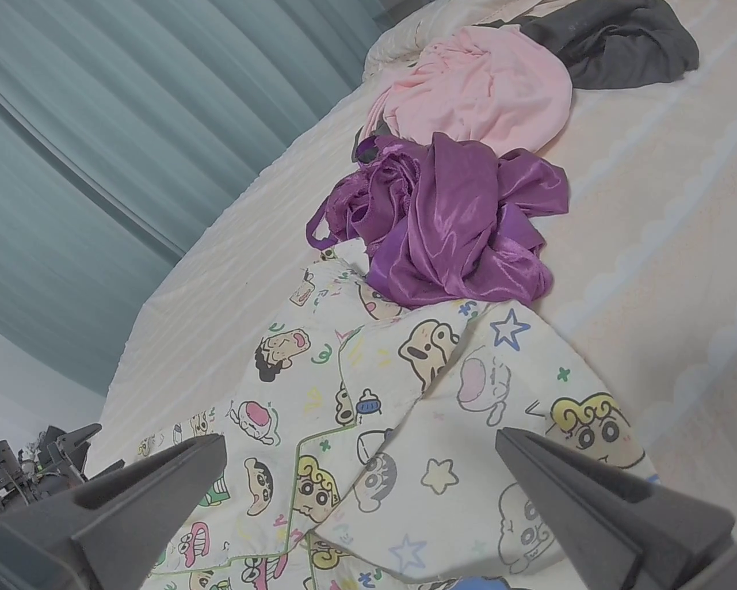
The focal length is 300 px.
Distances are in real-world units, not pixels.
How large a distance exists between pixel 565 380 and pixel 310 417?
0.597 feet

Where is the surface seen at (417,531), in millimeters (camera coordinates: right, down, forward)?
(30, 135, 143)

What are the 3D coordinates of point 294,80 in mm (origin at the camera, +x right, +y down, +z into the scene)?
(-329, -986, 1154)

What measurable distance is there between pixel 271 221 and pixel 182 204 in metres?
1.050

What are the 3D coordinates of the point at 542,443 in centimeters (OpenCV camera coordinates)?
(5.1, 4.3, 7.4)

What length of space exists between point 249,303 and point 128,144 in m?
1.342

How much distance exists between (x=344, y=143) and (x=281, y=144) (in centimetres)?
87.1

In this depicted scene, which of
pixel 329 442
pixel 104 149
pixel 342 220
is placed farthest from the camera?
pixel 104 149

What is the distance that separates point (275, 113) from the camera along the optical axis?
1.215 meters

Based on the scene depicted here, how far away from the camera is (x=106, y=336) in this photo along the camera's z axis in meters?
1.566

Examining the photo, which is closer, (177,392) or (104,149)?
(177,392)

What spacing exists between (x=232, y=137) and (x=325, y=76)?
52.8 cm

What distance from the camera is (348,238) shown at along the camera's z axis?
33.3cm

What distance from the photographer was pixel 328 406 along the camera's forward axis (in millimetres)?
225

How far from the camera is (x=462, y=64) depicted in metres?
0.294

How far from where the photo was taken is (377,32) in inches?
47.28

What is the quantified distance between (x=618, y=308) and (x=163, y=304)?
1.173m

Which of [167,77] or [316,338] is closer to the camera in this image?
[316,338]

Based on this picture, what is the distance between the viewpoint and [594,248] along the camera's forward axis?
17.5 centimetres

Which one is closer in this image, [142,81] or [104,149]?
[142,81]

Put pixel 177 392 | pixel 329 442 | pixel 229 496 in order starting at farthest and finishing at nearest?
pixel 177 392 > pixel 229 496 > pixel 329 442

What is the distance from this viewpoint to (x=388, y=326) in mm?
207

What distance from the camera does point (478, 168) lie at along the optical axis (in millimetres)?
212
